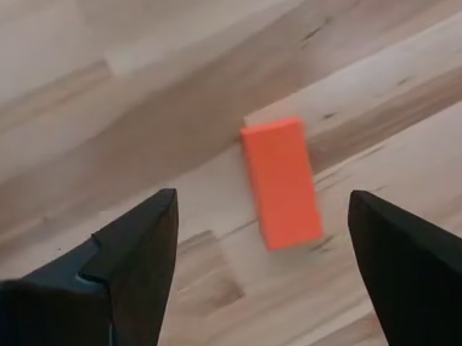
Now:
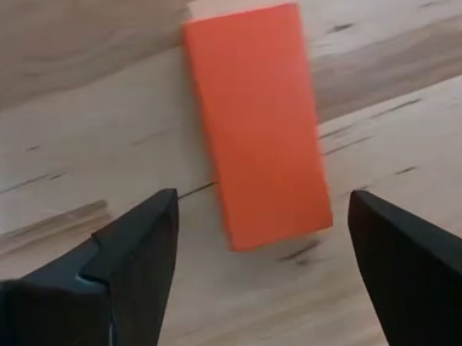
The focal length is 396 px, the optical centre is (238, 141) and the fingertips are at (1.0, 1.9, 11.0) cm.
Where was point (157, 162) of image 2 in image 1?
[230, 205]
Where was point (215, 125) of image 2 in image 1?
[263, 186]
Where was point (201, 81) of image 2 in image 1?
[256, 164]
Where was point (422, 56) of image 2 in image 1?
[378, 123]
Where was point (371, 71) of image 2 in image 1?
[349, 137]
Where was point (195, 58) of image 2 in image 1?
[248, 150]
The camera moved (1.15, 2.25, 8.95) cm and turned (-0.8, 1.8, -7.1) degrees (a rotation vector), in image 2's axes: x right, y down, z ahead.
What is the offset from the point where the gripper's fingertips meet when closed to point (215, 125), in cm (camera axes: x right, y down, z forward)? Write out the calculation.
Same point in image 1: (263, 186)
Lens distortion: small
With the camera's turn undone = (263, 186) rotated by (0.8, -1.8, 7.1) degrees = (245, 182)
Parallax in y = 182 − 125 = 57 px
Pixels from centre = 182 − 141 = 41 px
Depth = (focal length × move down − pixels from centre × move ahead) / parallax = (396 × 2.25 − 41 × 8.95) / 57 = (891 − 366.95) / 57 = 524.05 / 57 = 9.2 cm
Right of the camera = (x − centre x) × depth / focal length = (215 − 238) × 9.2 / 396 = -0.5 cm
Down from the camera = (y − centre y) × depth / focal length = (125 − 141) × 9.2 / 396 = -0.4 cm
From the fingertips = (right, down, depth) − fingertips = (-0.5, -0.4, 9.2) − (1.0, 1.9, 11.0) = (-1.5, -2.3, -1.8) cm
Would the fingertips close on that exact spot? no
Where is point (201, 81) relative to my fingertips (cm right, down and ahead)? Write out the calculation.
Same point in image 1: (256, 164)
Lens distortion: small
With the camera's turn undone = (256, 164) rotated by (0.8, -1.8, 7.1) degrees = (241, 160)
Parallax in y = 160 − 81 = 79 px
Pixels from centre = 160 − 141 = 19 px
Depth = (focal length × move down − pixels from centre × move ahead) / parallax = (396 × 2.25 − 19 × 8.95) / 79 = (891 − 170.05) / 79 = 720.95 / 79 = 9.1 cm
Right of the camera = (x − centre x) × depth / focal length = (201 − 238) × 9.1 / 396 = -0.9 cm
Down from the camera = (y − centre y) × depth / focal length = (81 − 141) × 9.1 / 396 = -1.4 cm
From the fingertips = (right, down, depth) − fingertips = (-0.9, -1.4, 9.1) − (1.0, 1.9, 11.0) = (-1.9, -3.3, -1.9) cm
Would the fingertips close on that exact spot? no
